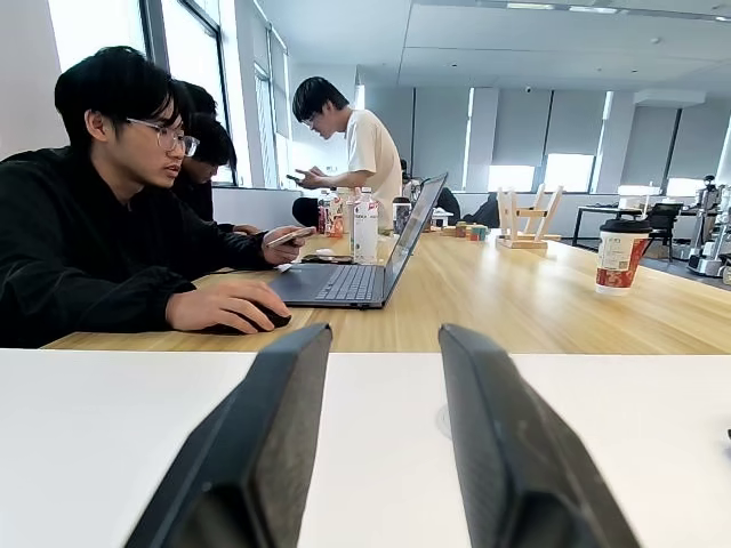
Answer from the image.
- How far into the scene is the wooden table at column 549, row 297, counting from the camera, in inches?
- 23.3 inches.
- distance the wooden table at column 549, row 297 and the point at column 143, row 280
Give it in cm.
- Roughly 61.5 centimetres in a straight line.
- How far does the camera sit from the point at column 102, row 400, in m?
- I'd estimate 0.291 metres.
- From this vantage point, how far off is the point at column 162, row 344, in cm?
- I'd say 40.5 centimetres.
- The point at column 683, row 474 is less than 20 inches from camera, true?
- Yes.
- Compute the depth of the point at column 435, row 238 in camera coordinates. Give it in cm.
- Roughly 119.5 centimetres from the viewpoint.
